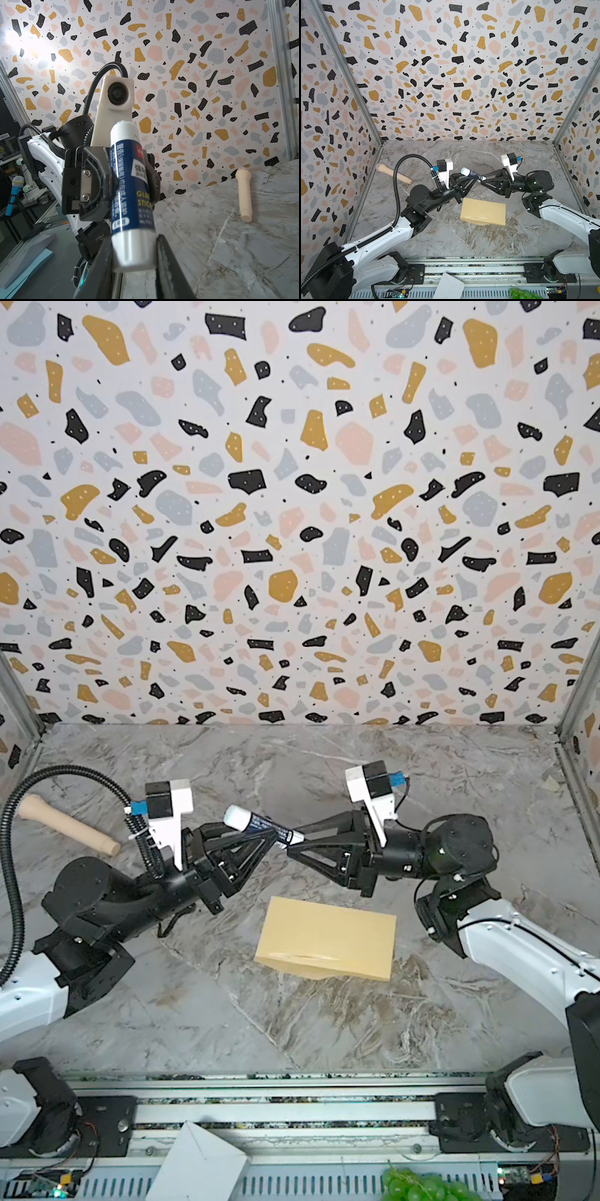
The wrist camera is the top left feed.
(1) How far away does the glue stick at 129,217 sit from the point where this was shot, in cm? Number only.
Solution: 8.9
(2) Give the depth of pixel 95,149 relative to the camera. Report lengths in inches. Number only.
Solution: 5.9
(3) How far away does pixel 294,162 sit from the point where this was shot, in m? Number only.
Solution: 0.678
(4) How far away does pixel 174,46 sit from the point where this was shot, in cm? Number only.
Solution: 66.2
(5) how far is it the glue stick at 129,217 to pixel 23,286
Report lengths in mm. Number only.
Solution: 709
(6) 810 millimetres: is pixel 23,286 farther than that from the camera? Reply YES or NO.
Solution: NO
